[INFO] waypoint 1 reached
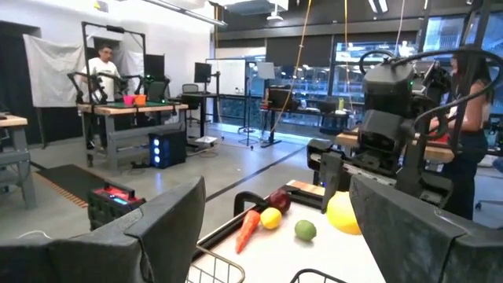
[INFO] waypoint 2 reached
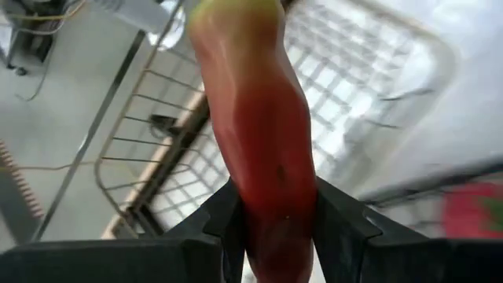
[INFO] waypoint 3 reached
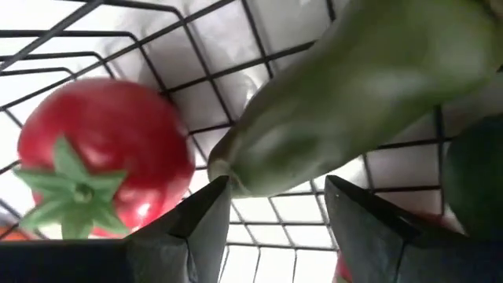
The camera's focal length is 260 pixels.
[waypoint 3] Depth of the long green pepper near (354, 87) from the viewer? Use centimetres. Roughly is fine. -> Roughly 9cm.
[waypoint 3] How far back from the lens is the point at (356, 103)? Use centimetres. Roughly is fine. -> Close to 9cm.
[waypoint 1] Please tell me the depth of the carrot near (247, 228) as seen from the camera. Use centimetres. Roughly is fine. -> I'd say 63cm.
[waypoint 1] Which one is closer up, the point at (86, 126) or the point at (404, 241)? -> The point at (404, 241) is nearer.
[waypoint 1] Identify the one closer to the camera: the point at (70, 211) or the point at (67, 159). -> Closer: the point at (70, 211)
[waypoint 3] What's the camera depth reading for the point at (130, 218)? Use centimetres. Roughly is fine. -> The camera is 13cm from the point at (130, 218).
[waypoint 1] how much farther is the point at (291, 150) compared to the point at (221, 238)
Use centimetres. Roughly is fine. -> Depth difference is 373cm.
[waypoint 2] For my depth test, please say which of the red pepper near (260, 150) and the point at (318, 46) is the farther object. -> My answer is the point at (318, 46).
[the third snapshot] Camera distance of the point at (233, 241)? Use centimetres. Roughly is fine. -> I'd say 22cm.
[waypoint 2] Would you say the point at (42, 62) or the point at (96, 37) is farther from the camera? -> The farther one is the point at (42, 62).
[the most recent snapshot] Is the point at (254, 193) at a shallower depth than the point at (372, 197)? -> Nope
